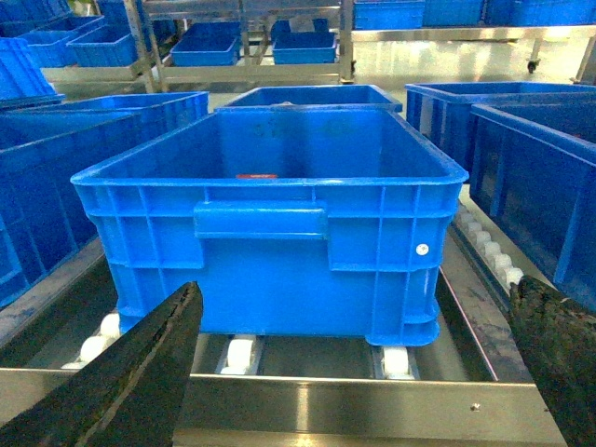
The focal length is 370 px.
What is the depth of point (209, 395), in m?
0.298
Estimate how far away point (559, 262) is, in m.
0.419
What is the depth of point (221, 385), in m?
0.292
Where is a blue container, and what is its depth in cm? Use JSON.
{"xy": [315, 244], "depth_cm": 30.1}
